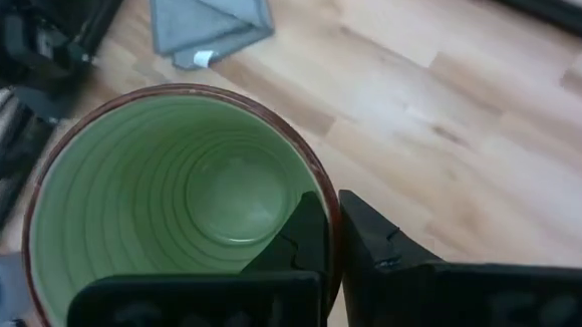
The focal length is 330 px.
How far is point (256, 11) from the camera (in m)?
0.402
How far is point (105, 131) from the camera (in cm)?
10.0
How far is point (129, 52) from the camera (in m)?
0.481
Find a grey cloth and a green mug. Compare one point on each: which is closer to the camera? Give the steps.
Grey cloth: at (211, 12), depth ~ 42.8 cm
Green mug: at (180, 173), depth ~ 14.5 cm
Compare the depths: 14.5 < 42.8
Closer to the camera: green mug
